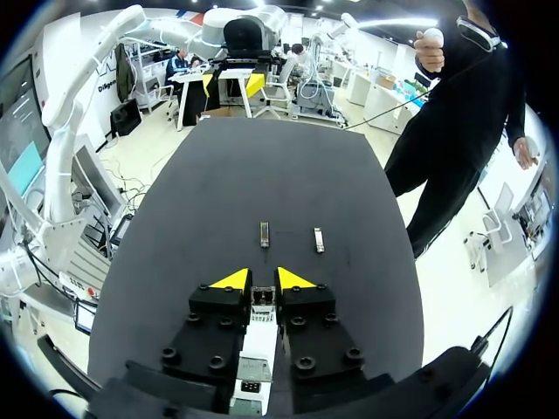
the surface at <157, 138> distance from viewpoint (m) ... 2.02
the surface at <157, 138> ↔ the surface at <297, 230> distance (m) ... 2.43
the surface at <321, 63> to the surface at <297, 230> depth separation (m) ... 3.89
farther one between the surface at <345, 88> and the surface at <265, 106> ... surface at <345, 88>
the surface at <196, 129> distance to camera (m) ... 0.62
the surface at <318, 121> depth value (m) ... 2.33
